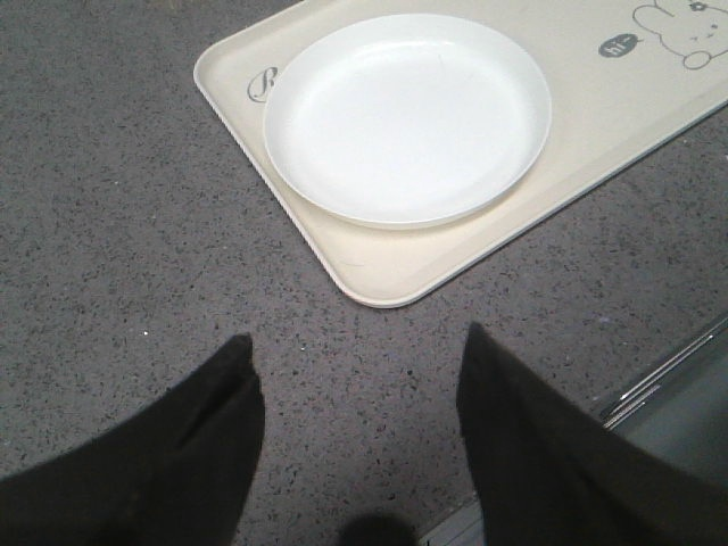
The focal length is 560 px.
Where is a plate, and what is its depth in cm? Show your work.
Location: (403, 120)
Edges: (264, 121), (549, 121)
Size in the image = 549 − 264 = 285 px
Physical size ≈ 18.2 cm
Distance = focal length × physical size ÷ size in the image = 560 × 18.2 ÷ 285 = 35.8 cm
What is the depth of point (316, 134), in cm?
37.8
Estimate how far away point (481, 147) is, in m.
0.355
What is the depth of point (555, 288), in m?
0.302
